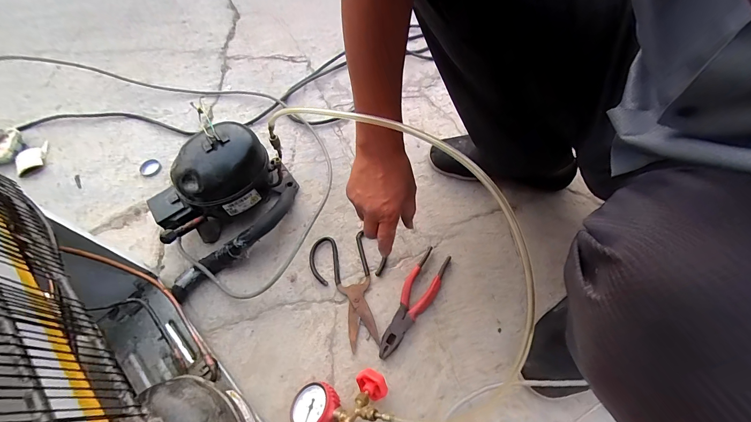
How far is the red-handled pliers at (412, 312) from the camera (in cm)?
53.6
